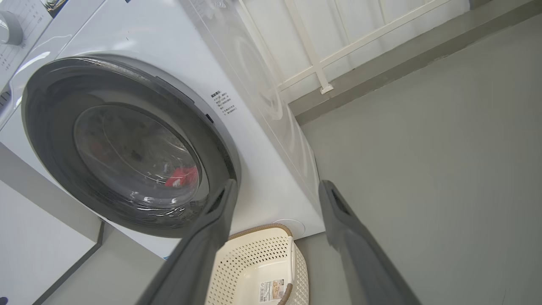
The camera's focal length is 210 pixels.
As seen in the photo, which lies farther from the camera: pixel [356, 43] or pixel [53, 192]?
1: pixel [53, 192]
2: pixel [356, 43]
1
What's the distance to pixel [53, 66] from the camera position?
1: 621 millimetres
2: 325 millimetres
2
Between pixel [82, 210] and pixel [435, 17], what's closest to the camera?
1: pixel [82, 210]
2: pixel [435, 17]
2
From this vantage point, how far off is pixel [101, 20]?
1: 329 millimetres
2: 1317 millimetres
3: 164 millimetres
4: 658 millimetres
1
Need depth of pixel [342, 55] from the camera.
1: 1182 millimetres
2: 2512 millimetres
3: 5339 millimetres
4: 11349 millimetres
1
